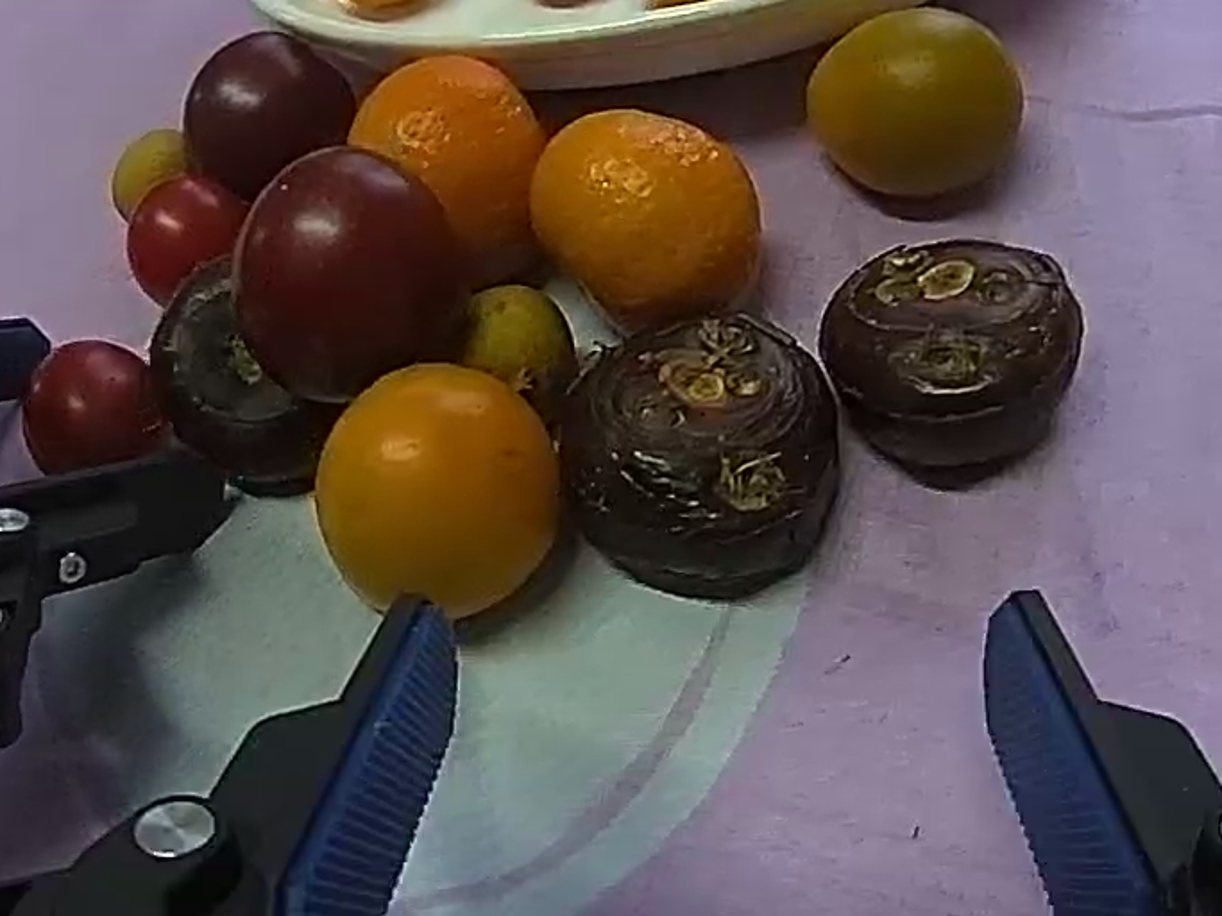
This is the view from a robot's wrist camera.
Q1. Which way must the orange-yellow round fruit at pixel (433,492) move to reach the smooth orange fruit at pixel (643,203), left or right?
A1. right

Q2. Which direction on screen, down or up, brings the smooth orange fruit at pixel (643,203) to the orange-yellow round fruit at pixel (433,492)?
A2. down

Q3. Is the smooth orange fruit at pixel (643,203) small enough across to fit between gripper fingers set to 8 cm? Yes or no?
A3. yes

